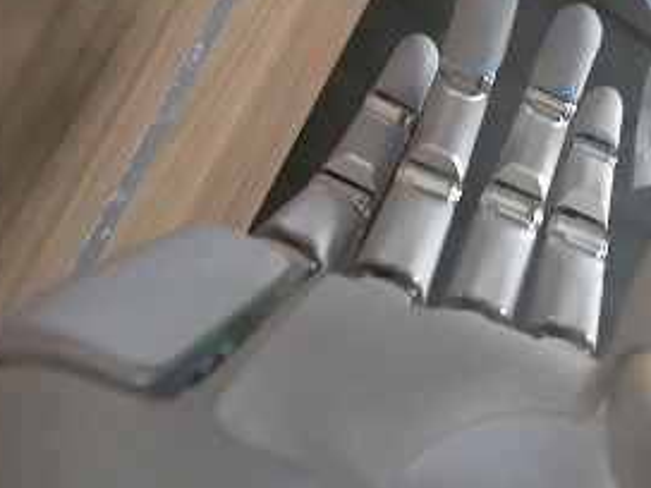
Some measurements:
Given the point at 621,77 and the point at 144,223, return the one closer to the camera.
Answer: Pretty sure it's the point at 144,223.
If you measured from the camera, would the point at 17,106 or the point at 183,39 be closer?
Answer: The point at 17,106 is nearer the lens.
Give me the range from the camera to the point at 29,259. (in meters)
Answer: That's 0.237 meters.
